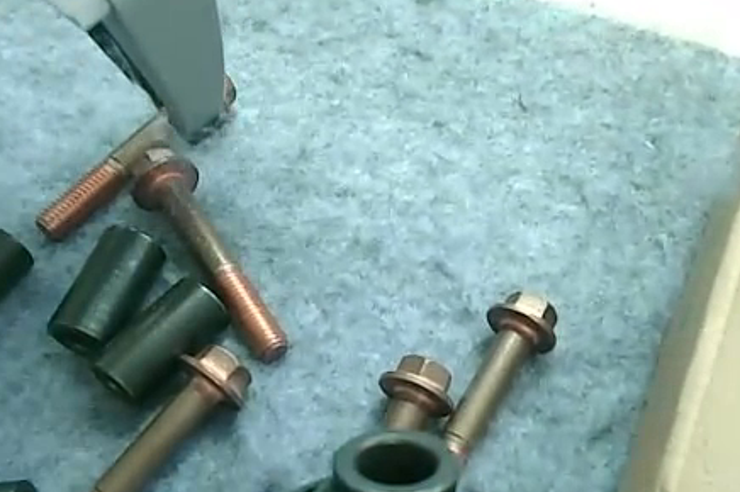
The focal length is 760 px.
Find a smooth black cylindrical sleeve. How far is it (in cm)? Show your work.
Pixel: (121, 268)
Opposite edges: (72, 351), (144, 233)
Size in the image = √((144 − 72)² + (351 − 233)²) = 138 px
Physical size ≈ 3.7 cm
Distance from the camera = focal length × physical size ÷ size in the image = 760 × 3.7 ÷ 138 = 20.4 cm
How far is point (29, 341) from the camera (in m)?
0.213
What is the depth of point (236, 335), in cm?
21.6
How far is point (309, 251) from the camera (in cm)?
23.1
